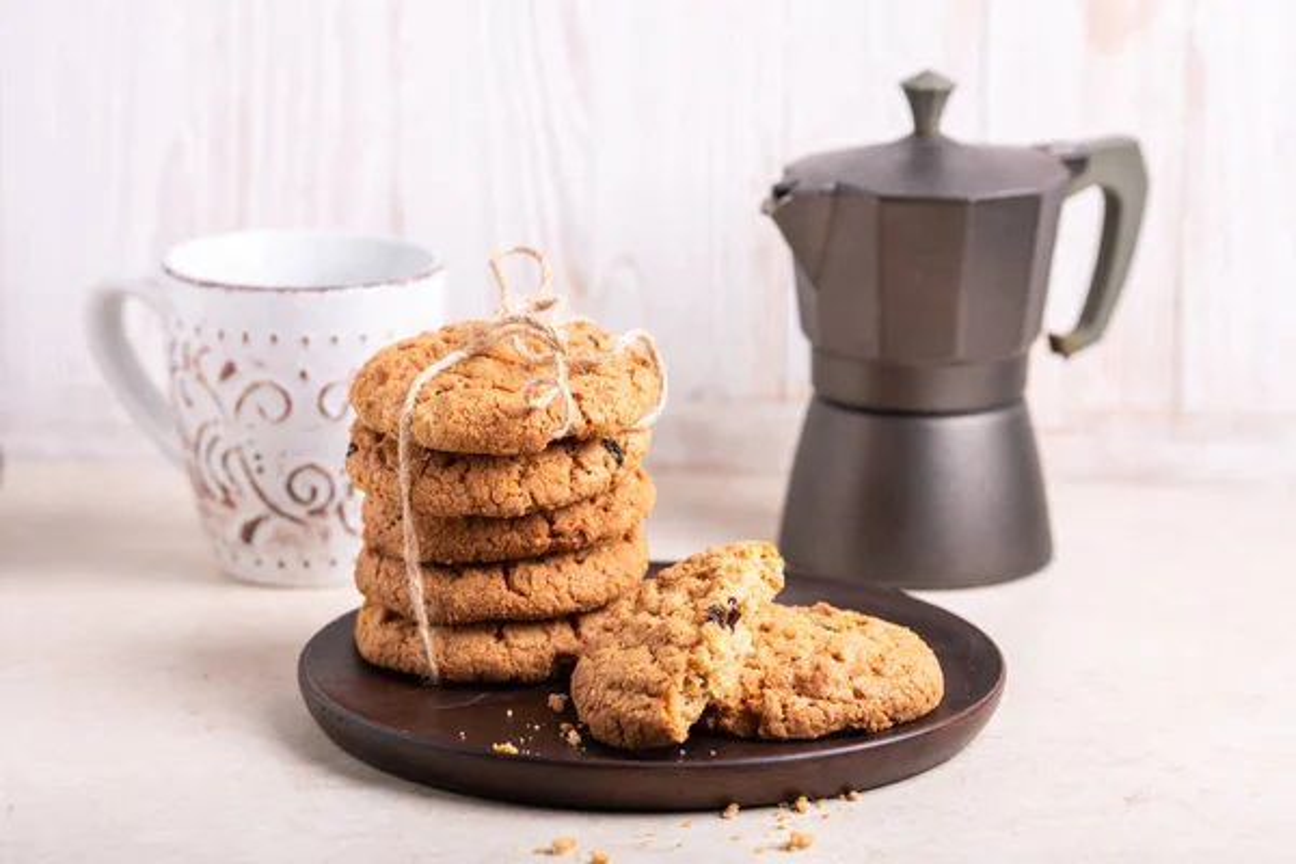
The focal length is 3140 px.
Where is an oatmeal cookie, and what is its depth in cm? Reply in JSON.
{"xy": [500, 389], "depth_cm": 78.6}
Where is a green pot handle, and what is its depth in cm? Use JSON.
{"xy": [1115, 227], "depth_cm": 92.9}
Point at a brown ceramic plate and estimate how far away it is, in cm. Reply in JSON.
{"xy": [662, 774], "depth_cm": 73.6}
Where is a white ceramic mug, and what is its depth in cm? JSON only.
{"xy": [266, 383], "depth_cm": 88.8}
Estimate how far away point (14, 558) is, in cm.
93.9
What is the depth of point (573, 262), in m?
1.023
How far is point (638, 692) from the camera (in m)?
0.747
